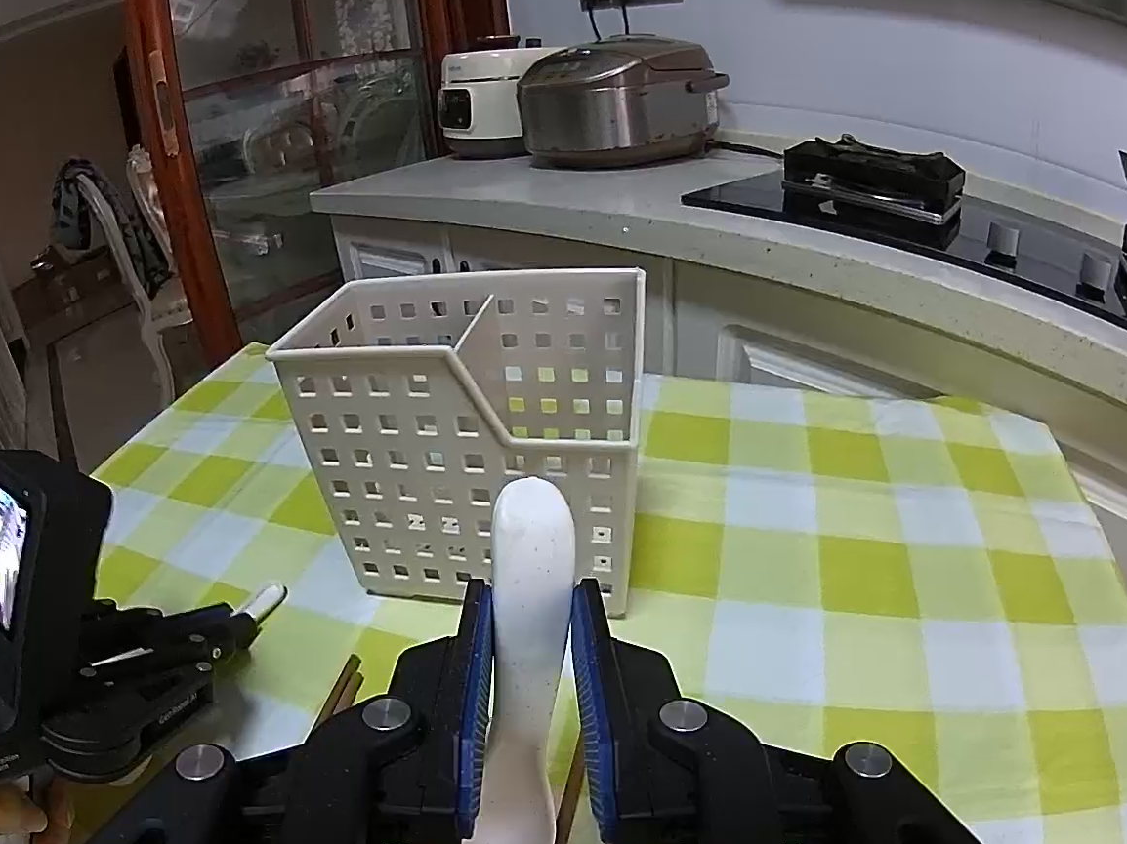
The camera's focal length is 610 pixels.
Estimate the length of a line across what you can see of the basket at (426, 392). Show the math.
Real span ~ 16.0 cm
Edge pixels: (444, 598), (459, 273)
Span in pixels = sqrt((459 - 444)**2 + (598 - 273)**2) = 325 px
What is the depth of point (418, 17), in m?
1.169
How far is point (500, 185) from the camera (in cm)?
81.0
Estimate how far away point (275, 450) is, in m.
0.448
